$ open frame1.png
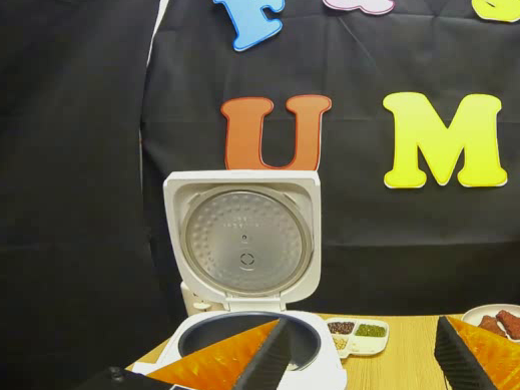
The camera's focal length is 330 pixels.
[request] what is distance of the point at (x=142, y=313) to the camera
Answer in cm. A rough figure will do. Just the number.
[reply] 86
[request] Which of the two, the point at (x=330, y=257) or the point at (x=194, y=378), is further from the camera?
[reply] point at (x=330, y=257)
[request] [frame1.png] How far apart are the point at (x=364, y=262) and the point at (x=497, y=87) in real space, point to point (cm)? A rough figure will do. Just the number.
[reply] 66
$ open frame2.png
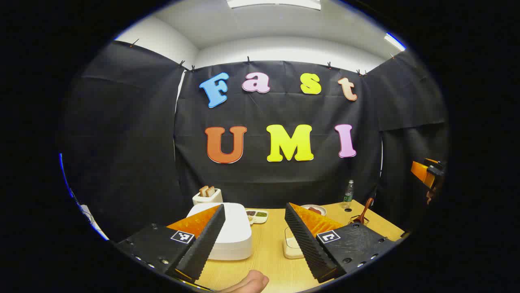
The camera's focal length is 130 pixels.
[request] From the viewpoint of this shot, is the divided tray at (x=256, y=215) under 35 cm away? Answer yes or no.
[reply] No.
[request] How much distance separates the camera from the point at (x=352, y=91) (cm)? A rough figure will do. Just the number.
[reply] 83
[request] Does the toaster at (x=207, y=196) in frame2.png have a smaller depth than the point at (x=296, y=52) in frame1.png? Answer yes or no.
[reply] Yes.
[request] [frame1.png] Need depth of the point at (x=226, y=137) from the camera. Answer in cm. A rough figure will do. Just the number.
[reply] 89
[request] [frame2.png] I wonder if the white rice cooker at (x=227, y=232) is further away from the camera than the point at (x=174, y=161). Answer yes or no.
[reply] No.
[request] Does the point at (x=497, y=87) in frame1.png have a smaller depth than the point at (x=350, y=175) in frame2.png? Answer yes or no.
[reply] Yes.
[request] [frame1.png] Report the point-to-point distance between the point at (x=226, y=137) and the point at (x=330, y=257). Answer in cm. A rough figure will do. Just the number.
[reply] 47
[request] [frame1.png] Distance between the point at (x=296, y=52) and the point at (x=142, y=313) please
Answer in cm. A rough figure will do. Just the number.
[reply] 96
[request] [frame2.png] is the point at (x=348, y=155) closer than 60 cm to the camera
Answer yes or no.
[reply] No.
